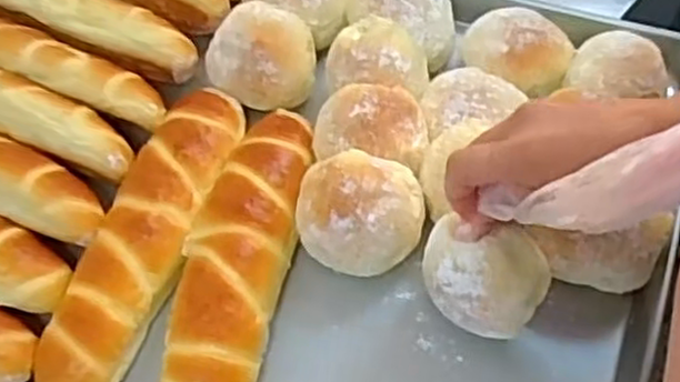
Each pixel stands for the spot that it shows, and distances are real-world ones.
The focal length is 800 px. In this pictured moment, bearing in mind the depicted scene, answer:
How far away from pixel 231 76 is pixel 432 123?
0.147m

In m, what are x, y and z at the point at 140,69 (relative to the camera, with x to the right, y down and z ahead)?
(-0.142, -0.086, 0.587)

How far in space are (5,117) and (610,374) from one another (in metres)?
0.415

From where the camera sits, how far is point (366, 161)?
501 mm

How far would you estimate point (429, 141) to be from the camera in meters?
0.525

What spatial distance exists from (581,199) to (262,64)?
274 mm

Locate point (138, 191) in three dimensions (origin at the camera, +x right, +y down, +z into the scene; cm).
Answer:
(-12.6, 0.1, 51.1)

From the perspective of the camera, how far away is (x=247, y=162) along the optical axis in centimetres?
51.7

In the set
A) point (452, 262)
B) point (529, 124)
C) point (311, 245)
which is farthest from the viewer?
point (311, 245)

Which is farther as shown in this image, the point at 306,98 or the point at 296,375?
the point at 306,98

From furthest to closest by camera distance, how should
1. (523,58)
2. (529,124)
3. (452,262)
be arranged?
(523,58), (452,262), (529,124)

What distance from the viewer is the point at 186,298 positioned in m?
0.472

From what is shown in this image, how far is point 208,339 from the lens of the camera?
0.452 metres

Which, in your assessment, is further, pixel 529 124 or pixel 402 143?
pixel 402 143

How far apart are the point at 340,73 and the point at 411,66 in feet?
0.161

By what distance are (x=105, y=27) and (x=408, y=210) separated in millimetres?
256

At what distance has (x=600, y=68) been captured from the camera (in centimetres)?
53.8

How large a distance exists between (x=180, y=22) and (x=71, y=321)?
0.835 feet

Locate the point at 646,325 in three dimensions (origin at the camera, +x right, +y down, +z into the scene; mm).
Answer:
(187, 82, 472)

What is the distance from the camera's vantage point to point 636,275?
0.471m

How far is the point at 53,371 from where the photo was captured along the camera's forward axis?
465 millimetres

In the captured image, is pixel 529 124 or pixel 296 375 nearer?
pixel 529 124

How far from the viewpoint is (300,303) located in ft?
1.630
